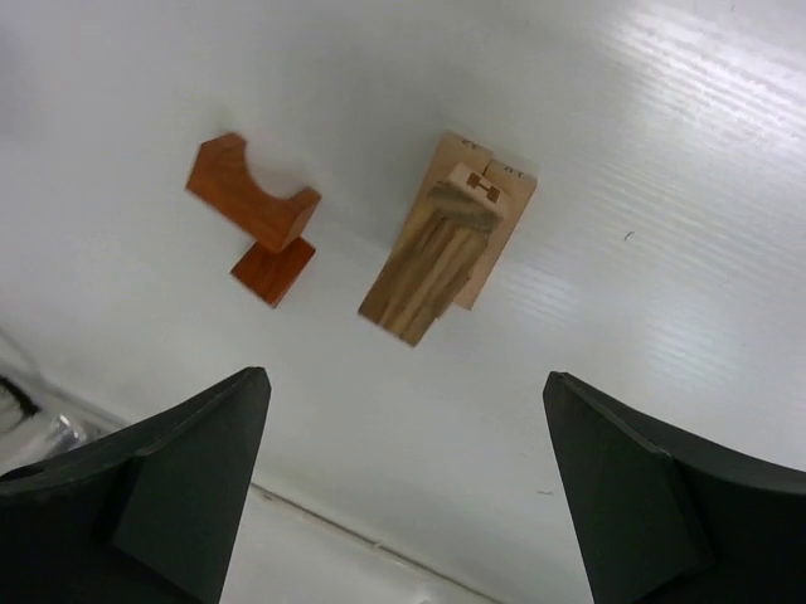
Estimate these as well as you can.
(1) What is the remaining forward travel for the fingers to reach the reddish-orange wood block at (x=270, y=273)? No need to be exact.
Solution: About 0.12 m, forward only.
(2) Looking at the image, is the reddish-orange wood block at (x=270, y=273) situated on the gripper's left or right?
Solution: I'd say left.
